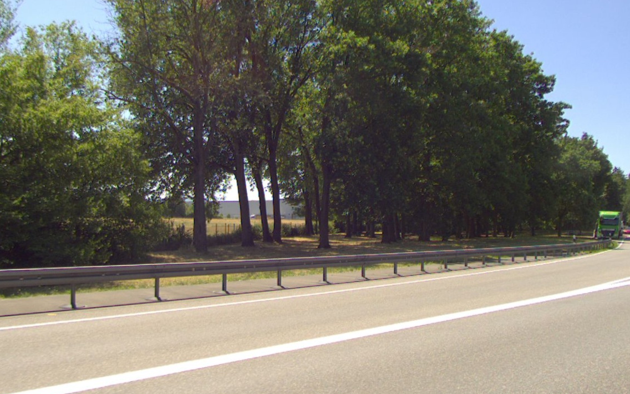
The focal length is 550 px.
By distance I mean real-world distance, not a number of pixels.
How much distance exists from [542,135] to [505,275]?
4986 centimetres

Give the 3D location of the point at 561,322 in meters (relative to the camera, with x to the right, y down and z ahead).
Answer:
(3.90, 1.95, 9.27)

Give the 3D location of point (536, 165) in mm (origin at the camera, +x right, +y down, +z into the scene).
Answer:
(22753, -3018, 60914)

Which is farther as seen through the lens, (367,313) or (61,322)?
(367,313)

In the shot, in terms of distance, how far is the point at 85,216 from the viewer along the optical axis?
71.0 ft

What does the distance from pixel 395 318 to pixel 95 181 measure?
1740cm

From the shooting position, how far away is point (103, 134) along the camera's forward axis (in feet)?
61.7

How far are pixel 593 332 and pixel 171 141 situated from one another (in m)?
28.5

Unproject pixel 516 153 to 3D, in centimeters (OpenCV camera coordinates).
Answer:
(1838, -373, 5410)

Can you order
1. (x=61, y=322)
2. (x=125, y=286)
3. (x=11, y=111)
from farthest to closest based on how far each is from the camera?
(x=11, y=111), (x=125, y=286), (x=61, y=322)

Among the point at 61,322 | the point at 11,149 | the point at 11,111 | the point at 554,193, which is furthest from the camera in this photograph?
the point at 554,193

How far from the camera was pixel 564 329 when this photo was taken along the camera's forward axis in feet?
28.0

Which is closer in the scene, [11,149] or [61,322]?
[61,322]

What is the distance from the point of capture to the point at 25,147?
17101 mm

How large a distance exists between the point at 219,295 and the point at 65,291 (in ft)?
12.4

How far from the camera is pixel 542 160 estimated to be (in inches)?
2564

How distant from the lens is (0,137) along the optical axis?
18.9 m

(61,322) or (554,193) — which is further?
(554,193)

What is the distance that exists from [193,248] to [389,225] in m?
22.5

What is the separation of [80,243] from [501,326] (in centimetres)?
1476

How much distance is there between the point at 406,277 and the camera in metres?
17.7

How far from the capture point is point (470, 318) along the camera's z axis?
944 centimetres

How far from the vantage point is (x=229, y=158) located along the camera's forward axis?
116 feet
